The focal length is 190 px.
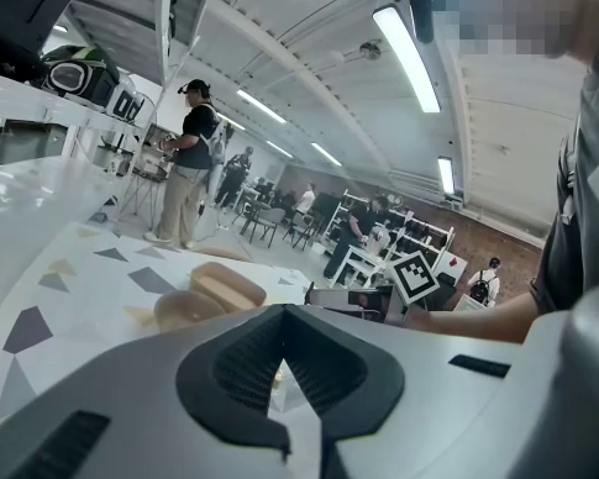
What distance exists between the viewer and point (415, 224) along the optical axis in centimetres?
386.2

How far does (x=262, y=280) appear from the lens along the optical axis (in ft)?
1.915

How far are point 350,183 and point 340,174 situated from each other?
0.317 m

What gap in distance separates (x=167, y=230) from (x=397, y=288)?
6.991 ft

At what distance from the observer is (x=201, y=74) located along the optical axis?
281.7 centimetres

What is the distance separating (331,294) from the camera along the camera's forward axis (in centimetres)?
29.0

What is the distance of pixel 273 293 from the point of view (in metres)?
0.547

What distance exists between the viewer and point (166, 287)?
0.331 metres

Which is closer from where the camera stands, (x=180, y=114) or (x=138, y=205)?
(x=138, y=205)

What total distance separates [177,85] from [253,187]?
329.7 cm

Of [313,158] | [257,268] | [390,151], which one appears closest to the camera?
[257,268]

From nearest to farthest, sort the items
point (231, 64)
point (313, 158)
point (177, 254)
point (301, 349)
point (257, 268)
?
1. point (301, 349)
2. point (177, 254)
3. point (257, 268)
4. point (231, 64)
5. point (313, 158)

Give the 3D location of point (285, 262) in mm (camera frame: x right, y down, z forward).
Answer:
(-226, 388, 3154)

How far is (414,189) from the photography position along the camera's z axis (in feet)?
13.009

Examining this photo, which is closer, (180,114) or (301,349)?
(301,349)

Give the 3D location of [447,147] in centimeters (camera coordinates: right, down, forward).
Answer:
(239.6, -135.2, 234.4)

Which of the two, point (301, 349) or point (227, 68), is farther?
point (227, 68)

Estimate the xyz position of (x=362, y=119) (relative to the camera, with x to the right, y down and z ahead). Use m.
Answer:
(1.168, -2.088, 2.821)

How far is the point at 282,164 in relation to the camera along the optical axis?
4227mm

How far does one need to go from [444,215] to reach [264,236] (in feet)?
12.945

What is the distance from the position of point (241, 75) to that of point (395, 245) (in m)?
4.865

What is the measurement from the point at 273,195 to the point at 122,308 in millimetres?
4285

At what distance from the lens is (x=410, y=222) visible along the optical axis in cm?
392.0
